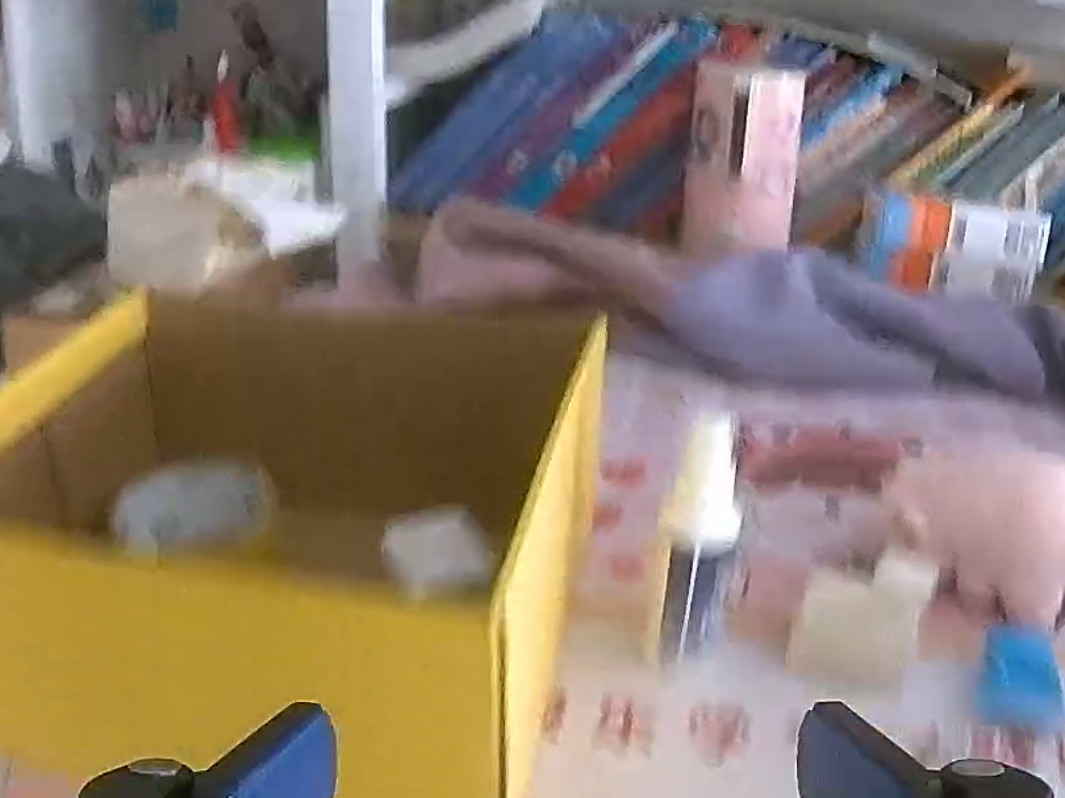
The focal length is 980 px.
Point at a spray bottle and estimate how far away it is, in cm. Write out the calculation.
Location: (700, 521)
Opposite edges: (658, 531), (737, 545)
Size in the image = sqrt((737 - 658)^2 + (545 - 531)^2) = 80 px
Actual size ≈ 3.1 cm
Depth = focal length * actual size / size in the image = 980 * 3.1 / 80 = 38.0 cm
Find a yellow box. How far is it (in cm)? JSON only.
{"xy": [71, 652], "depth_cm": 28.6}
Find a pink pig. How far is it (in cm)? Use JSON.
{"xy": [1006, 527], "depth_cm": 42.0}
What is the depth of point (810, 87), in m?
0.72
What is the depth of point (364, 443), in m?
0.47
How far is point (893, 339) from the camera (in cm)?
66.4
